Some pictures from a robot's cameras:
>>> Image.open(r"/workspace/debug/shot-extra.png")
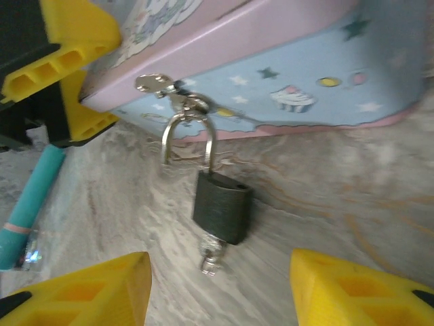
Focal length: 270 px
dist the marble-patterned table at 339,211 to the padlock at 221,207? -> roughly 5.1 cm
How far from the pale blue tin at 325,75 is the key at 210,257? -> roughly 10.3 cm
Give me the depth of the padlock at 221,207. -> roughly 12.4 cm
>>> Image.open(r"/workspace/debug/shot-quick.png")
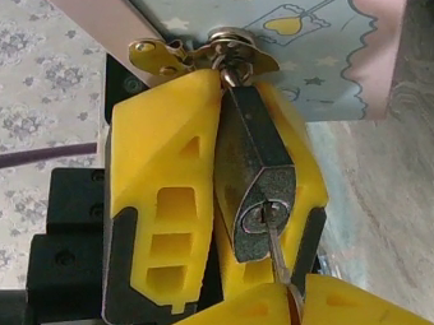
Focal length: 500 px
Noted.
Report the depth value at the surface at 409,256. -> roughly 25.7 cm
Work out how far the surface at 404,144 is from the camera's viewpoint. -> roughly 23.4 cm
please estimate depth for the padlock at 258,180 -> roughly 10.7 cm
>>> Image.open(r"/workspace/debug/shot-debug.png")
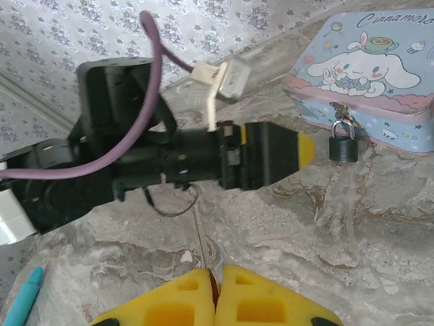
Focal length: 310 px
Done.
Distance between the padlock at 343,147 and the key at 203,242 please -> roughly 22.4 cm
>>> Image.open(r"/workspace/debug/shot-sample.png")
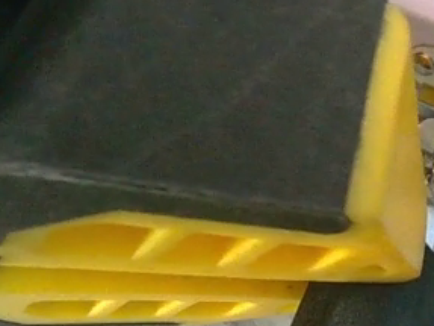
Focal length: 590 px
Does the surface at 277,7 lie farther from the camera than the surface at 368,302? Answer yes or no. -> no
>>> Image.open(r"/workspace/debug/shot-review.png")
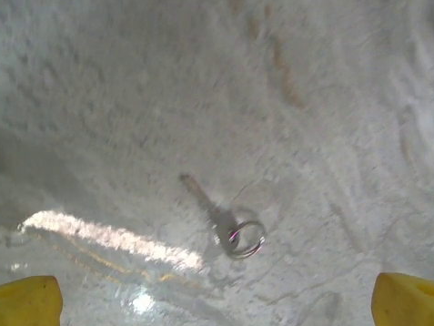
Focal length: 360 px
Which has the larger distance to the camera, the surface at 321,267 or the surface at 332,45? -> the surface at 321,267
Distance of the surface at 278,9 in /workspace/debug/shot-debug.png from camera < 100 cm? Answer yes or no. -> yes
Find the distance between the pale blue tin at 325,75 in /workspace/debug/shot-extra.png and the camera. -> roughly 8.2 cm
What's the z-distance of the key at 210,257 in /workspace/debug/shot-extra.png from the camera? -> roughly 14.0 cm
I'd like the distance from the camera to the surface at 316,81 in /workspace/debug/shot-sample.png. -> roughly 6.3 cm
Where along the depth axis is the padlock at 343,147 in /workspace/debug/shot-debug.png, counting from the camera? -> roughly 35.8 cm
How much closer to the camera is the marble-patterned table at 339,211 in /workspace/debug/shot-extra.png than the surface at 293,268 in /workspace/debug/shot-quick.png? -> 3.9 cm
